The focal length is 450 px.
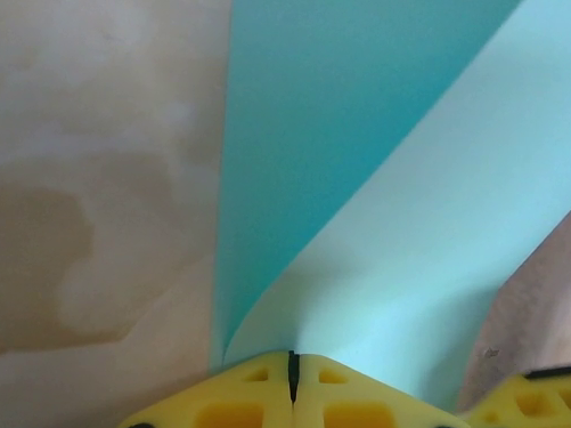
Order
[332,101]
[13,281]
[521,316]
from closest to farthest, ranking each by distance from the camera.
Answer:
[13,281] < [332,101] < [521,316]

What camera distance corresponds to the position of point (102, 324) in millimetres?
68

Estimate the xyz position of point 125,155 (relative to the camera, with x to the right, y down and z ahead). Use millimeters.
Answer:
(-23, -8, 63)

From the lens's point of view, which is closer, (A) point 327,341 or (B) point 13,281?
(B) point 13,281

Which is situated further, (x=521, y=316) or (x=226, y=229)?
(x=521, y=316)

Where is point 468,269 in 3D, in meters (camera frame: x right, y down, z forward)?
(0.054, 0.016, 0.130)

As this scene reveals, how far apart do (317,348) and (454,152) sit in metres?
0.056

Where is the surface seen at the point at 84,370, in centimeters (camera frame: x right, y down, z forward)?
(-3.0, 2.4, 6.8)

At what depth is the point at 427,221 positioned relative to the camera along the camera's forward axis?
4.29 inches

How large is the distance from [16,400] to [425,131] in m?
0.089

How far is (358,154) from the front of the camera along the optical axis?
0.291 ft

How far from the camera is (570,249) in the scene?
18.7cm

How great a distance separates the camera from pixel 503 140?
0.119 meters

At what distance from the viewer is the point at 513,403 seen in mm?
133

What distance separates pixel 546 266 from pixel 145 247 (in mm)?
164

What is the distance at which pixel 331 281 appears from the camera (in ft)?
0.307

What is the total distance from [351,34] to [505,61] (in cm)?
5.1

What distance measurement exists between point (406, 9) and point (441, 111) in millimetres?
25

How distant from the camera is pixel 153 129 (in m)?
0.065

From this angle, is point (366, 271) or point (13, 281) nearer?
point (13, 281)

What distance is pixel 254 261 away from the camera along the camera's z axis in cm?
8.1

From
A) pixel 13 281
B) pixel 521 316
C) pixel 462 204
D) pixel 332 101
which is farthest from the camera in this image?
pixel 521 316

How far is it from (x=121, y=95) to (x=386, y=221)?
62mm
